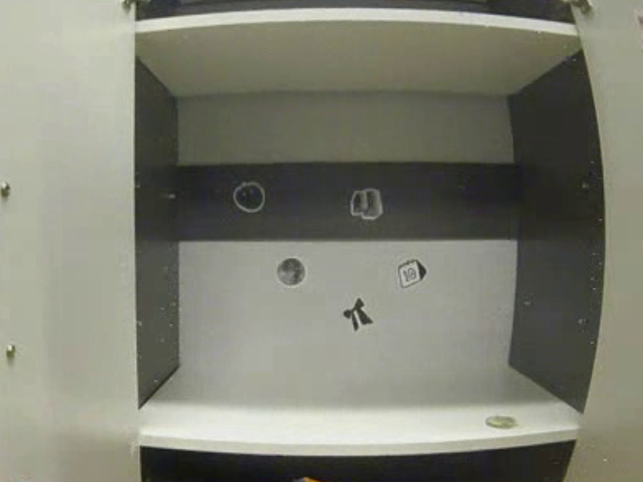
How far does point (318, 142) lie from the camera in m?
0.708

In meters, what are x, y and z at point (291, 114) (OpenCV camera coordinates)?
(-0.034, -0.196, 0.705)

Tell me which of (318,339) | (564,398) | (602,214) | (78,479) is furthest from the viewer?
(318,339)

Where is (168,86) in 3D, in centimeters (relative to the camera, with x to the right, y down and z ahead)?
(-18.7, -23.0, 63.3)

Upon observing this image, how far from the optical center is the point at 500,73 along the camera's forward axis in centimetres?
61.2

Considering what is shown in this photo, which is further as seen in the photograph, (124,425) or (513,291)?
(513,291)

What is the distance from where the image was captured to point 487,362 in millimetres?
734

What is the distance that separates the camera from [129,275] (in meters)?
0.419

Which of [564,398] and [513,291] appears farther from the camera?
[513,291]

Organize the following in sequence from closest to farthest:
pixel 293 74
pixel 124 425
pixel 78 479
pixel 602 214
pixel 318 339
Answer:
pixel 78 479
pixel 124 425
pixel 602 214
pixel 293 74
pixel 318 339

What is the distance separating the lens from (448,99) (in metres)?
0.721

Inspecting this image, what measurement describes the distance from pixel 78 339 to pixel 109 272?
79 mm

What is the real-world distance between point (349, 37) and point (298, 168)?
24.6cm

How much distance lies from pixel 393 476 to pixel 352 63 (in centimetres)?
62.7

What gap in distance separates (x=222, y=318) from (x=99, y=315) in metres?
0.353

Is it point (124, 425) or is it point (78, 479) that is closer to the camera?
point (78, 479)

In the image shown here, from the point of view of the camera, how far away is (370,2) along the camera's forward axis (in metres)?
0.692

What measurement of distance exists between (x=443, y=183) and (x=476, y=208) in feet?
0.202

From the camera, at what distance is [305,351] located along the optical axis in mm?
712

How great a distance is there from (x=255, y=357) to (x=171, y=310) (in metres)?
0.143

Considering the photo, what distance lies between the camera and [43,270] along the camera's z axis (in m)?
0.270

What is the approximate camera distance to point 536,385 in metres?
0.625

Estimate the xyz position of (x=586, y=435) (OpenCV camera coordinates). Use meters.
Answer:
(0.282, 0.206, 0.449)
